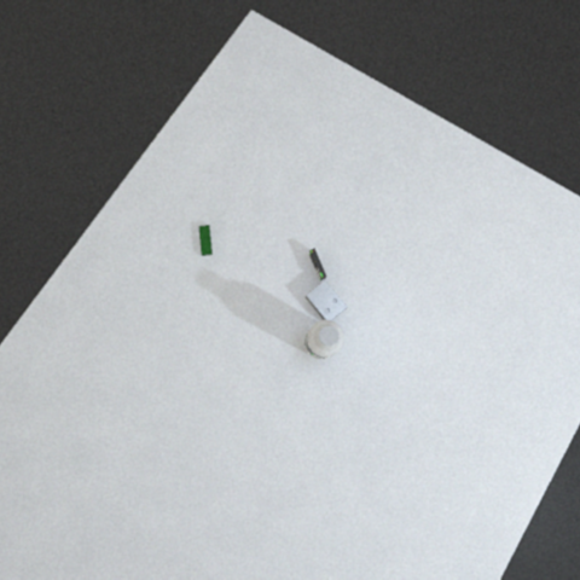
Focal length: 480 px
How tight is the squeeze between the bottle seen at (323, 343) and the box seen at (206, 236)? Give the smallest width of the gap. 225mm
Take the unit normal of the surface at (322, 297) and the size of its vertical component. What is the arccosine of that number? 0°
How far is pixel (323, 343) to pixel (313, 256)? 191mm
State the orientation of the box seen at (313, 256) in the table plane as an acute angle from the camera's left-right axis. 68°
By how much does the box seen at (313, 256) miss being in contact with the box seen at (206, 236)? 177mm
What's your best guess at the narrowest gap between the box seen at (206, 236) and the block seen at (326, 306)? 187mm
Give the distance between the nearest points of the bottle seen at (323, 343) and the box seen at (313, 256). 82mm
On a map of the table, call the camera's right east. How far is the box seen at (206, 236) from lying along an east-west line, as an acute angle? 83°
